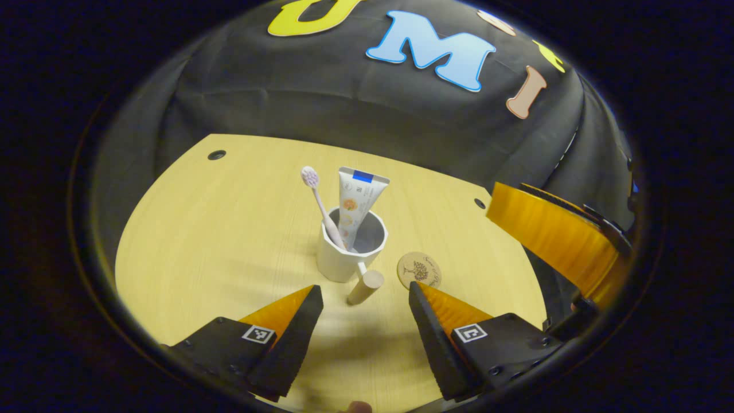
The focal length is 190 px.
I need to know if pixel column 414, row 342 is closer than 0.1m to the camera. Reply YES or NO.
NO

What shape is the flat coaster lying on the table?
It is round.

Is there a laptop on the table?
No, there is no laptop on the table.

What is the depth value of the light wooden desktop at column 229, row 229?
0.277m

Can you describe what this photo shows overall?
A light wooden table holds a white cup with a toothbrush and a tube standing in it, with a round coaster nearby. Black and orange gripper jaws reach in from the bottom of the view. Behind the table is dark fabric with large colourful letters on it.

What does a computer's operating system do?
It manages the computer's hardware and lets other programs run on it.

